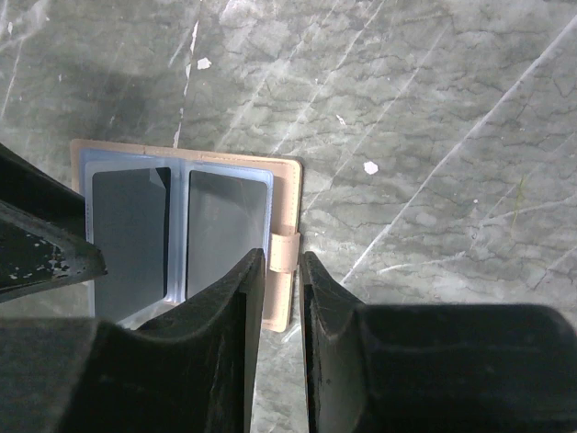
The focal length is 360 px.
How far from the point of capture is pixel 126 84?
224mm

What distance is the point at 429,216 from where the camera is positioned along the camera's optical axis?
0.618 feet

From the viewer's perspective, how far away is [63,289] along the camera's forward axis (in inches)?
10.83

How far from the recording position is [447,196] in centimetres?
18.4

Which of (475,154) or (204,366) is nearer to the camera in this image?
(204,366)

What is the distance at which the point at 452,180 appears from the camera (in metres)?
0.182

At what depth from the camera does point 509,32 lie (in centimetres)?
16.2

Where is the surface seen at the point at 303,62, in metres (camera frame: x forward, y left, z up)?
(0.191, -0.008, 0.082)

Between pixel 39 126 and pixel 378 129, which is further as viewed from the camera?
pixel 39 126

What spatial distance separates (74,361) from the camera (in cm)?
3.2

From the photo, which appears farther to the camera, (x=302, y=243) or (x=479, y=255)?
(x=302, y=243)

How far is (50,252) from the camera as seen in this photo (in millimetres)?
144

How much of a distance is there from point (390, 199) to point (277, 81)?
89mm

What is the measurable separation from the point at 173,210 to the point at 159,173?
24mm

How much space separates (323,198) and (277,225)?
32 mm

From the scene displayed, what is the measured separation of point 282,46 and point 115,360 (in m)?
0.190

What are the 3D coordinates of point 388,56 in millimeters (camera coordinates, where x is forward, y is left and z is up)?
(179, -50, 80)

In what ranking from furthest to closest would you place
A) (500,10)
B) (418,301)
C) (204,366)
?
(418,301) > (500,10) > (204,366)

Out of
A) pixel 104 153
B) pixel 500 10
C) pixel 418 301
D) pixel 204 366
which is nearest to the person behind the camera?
pixel 204 366

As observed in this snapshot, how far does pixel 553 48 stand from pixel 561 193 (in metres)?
0.067

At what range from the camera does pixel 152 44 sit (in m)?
0.214

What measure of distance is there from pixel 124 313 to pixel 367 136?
6.57 inches

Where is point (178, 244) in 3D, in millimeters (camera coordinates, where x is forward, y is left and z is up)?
(225, 68, -17)
